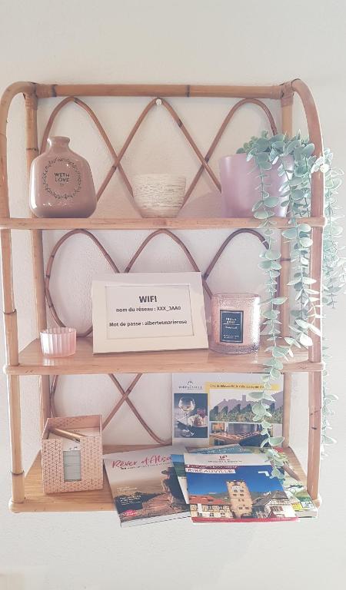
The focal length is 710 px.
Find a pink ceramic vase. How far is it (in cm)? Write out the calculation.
Location: (61, 183)
Endpoints: (51, 137), (68, 217)
Apparent span = √((68 − 51)² + (217 − 137)²) = 82 px
Actual span ≈ 14.5 cm
Distance from the camera = focal length × actual span ÷ apparent span = 710 × 14.5 ÷ 82 = 125.5 cm
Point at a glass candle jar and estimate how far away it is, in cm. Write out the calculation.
Location: (235, 323)
Endpoints: (234, 353), (236, 293)
Apparent span = √((236 − 234)² + (353 − 293)²) = 60 px
Actual span ≈ 11.4 cm
Distance from the camera = focal length × actual span ÷ apparent span = 710 × 11.4 ÷ 60 = 134.9 cm
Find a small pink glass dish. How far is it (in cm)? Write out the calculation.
Location: (58, 342)
Endpoints: (41, 343), (74, 340)
Apparent span = √((74 − 41)² + (343 − 340)²) = 33 px
Actual span ≈ 6.3 cm
Distance from the camera = focal length × actual span ÷ apparent span = 710 × 6.3 ÷ 33 = 135.5 cm
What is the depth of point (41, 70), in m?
1.411
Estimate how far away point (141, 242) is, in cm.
145.9
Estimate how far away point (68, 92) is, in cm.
139.4
